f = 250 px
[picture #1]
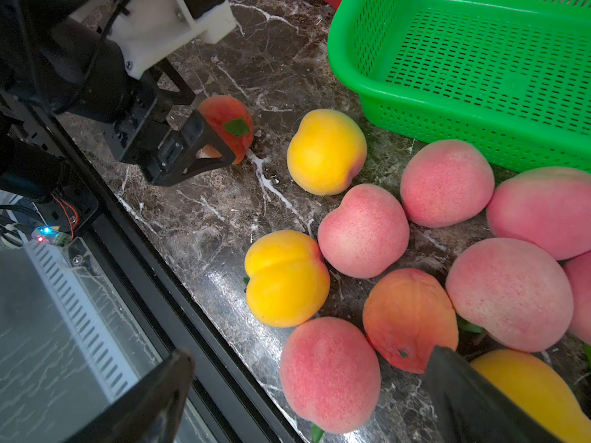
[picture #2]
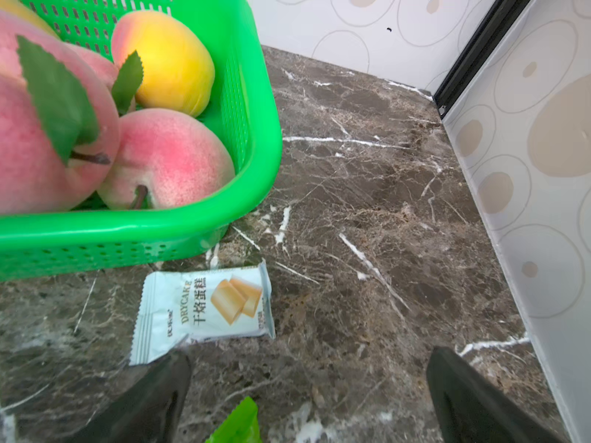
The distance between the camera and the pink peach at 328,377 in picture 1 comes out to 17.8 centimetres.
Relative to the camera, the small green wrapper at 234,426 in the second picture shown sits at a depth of 14.4 centimetres.
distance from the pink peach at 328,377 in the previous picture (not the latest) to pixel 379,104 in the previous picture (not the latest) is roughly 23.1 centimetres
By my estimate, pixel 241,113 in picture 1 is 28.5 centimetres from the camera.
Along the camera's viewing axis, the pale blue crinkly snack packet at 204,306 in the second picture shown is 16.8 centimetres out.
